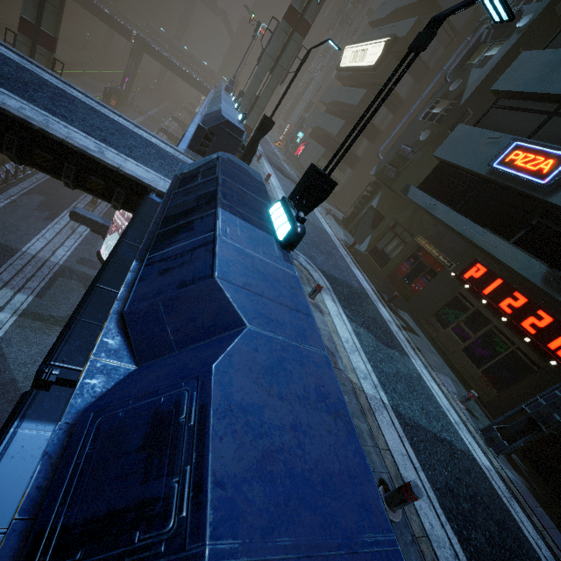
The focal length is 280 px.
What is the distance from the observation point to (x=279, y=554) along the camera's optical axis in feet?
4.02

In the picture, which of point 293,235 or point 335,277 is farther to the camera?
point 335,277

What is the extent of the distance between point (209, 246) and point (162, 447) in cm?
200

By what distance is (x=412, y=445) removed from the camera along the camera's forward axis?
590 cm

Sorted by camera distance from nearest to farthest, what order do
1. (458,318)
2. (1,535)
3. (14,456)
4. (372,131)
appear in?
(1,535) < (14,456) < (458,318) < (372,131)

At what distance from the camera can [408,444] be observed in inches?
231

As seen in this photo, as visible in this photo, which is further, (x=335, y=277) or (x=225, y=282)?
(x=335, y=277)

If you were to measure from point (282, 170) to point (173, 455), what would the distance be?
26.4 m

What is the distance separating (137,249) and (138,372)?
4.13 metres

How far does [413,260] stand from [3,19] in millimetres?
79665

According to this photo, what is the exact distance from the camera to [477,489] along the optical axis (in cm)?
611

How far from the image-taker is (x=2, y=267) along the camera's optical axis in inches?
645

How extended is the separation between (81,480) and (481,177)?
1357cm

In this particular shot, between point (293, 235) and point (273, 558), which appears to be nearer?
point (273, 558)

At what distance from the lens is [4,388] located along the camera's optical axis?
1242 cm

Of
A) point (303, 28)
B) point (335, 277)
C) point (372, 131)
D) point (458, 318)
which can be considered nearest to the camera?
point (335, 277)

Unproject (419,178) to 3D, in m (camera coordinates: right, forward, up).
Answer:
(8.26, 16.67, 6.07)

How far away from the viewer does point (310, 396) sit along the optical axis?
2.10 metres

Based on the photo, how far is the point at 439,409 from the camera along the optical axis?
793cm

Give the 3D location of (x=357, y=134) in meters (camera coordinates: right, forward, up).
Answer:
(1.52, 5.57, 2.90)

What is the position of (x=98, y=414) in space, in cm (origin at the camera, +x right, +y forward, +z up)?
(-115, 177, -84)

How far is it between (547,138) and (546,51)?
3.78 metres

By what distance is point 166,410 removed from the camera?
1.63 m
